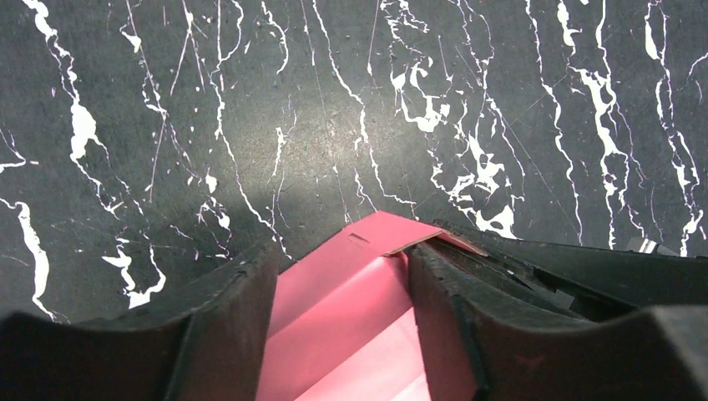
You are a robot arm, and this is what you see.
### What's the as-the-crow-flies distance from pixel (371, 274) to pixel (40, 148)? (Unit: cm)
approx. 17.7 centimetres

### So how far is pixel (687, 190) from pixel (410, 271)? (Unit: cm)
approx. 26.7 centimetres

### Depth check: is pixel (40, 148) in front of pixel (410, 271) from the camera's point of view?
no

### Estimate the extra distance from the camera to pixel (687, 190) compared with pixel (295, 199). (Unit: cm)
approx. 6.1 centimetres

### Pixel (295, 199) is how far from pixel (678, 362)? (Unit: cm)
approx. 18.6 centimetres

